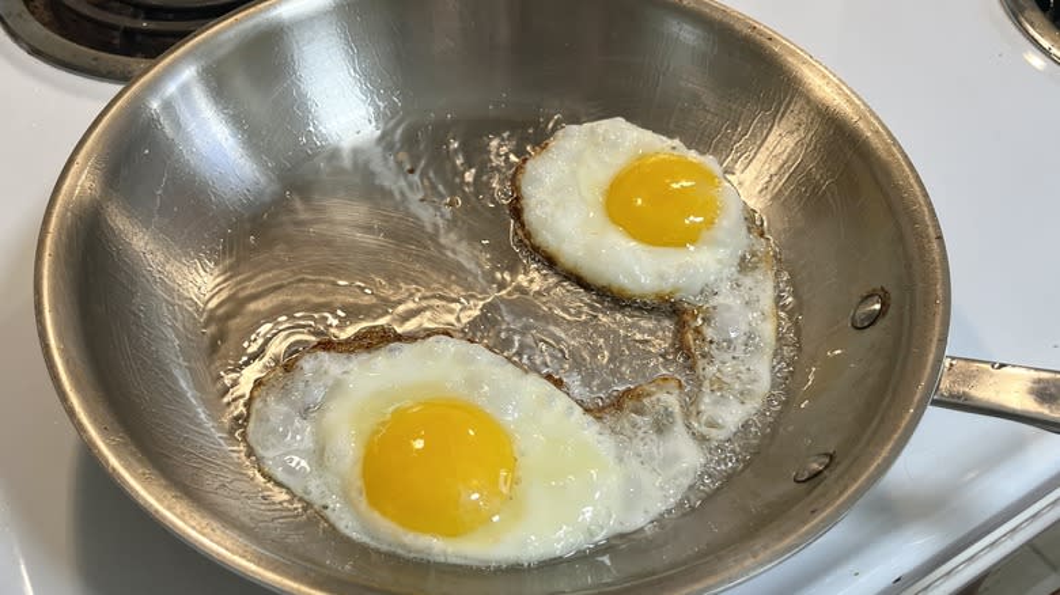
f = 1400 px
The true length of the fried egg at pixel (x=466, y=454), not its pixel size, is 12 centimetres.
The fried egg at pixel (x=466, y=454) appears at a camera distance of 37 centimetres.
